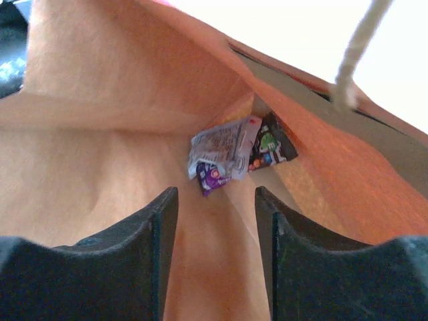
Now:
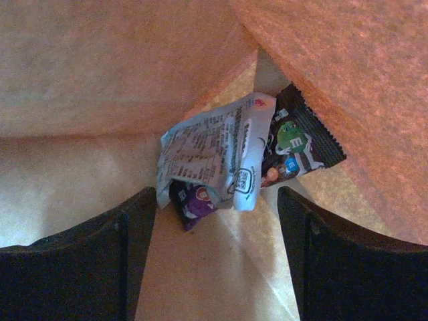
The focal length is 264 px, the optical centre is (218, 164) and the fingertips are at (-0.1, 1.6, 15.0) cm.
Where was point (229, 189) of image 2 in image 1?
[230, 168]
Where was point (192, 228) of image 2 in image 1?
[207, 196]
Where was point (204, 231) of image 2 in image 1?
[214, 198]
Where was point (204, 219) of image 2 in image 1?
[214, 190]
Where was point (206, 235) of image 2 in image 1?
[215, 200]
